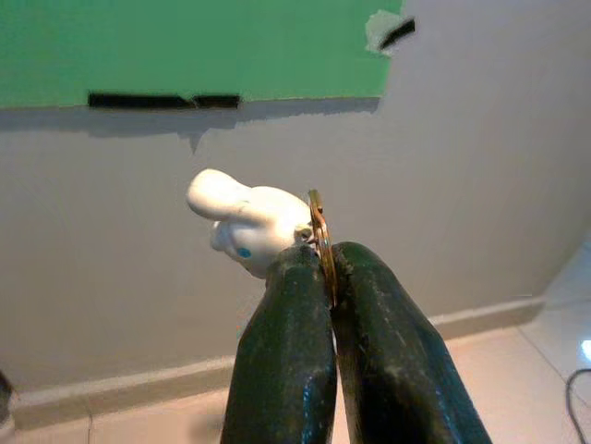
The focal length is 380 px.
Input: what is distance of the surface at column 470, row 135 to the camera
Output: The camera is 0.554 meters from the surface at column 470, row 135.
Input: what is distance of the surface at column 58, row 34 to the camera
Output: The camera is 0.346 meters from the surface at column 58, row 34.
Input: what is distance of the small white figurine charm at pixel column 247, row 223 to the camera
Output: The camera is 0.112 meters from the small white figurine charm at pixel column 247, row 223.
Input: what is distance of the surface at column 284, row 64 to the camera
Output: The camera is 0.412 meters from the surface at column 284, row 64.
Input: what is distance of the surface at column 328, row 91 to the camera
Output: The camera is 0.444 meters from the surface at column 328, row 91.
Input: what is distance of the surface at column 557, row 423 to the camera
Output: The camera is 0.800 meters from the surface at column 557, row 423.
